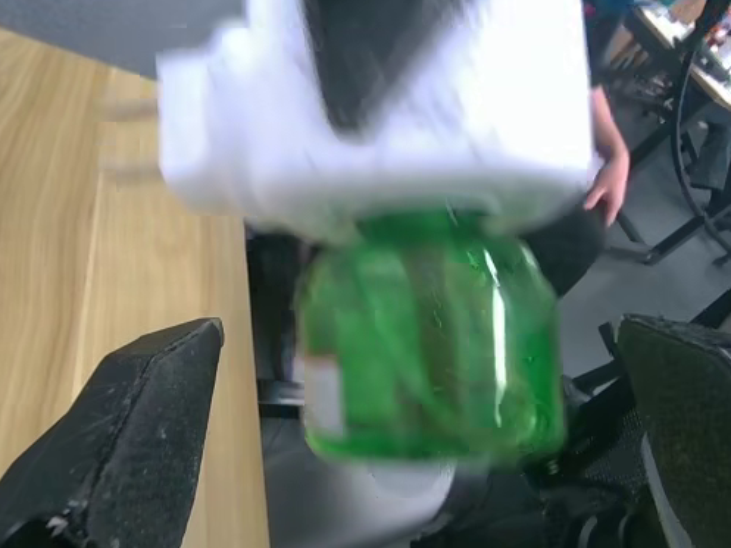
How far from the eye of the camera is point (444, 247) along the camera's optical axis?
0.084 m

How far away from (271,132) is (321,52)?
0.50 inches

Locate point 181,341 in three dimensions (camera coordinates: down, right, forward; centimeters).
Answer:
(1.0, -2.7, 8.5)

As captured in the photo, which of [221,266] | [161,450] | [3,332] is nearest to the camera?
[161,450]

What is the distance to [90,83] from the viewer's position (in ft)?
1.419

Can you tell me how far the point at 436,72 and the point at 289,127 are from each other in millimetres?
21

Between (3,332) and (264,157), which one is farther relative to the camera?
(3,332)

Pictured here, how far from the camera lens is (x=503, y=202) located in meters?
0.089

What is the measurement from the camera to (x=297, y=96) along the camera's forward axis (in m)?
0.077

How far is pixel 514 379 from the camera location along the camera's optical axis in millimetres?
86

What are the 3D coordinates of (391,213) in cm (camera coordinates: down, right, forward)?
(-0.9, 0.4, 8.7)

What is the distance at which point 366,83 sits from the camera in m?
0.074

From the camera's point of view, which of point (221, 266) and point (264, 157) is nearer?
point (264, 157)

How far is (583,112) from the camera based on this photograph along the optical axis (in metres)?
0.080

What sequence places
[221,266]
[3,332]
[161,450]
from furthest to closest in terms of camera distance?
[221,266], [3,332], [161,450]

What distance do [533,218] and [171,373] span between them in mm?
62

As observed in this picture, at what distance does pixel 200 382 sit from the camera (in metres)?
0.092

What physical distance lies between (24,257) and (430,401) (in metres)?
0.310

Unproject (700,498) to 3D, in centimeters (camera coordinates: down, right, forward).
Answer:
(3.0, 4.5, 7.6)

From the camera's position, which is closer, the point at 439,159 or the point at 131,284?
the point at 439,159

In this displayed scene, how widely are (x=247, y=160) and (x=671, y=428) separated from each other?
74mm

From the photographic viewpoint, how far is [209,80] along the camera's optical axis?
82 mm

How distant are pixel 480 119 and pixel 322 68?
22 millimetres
